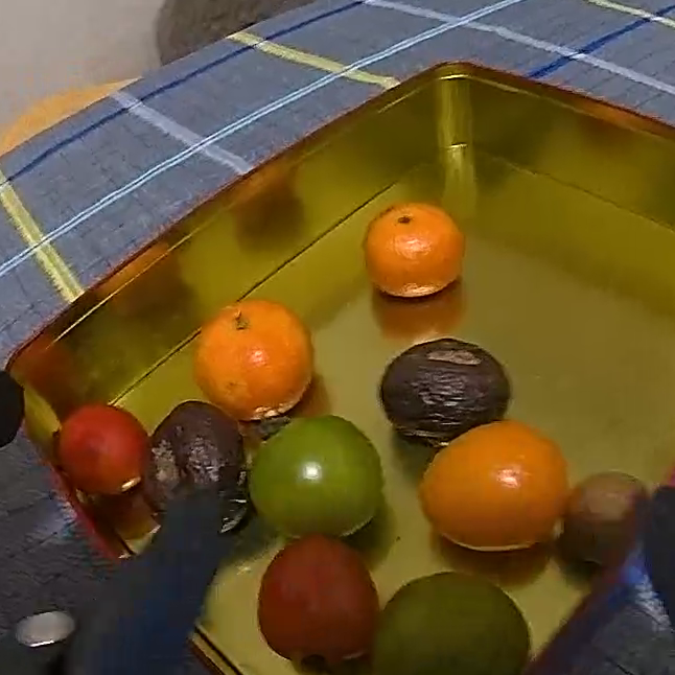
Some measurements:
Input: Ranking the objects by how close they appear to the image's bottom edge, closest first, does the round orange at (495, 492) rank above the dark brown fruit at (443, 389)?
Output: Yes
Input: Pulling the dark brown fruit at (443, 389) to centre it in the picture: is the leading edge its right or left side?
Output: Left
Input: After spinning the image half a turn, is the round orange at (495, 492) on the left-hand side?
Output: Yes
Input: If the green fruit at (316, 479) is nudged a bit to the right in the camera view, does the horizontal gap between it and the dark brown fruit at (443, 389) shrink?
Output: Yes
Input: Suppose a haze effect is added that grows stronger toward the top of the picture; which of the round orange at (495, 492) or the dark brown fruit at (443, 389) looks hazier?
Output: The dark brown fruit
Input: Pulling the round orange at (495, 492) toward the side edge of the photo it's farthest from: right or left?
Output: Left
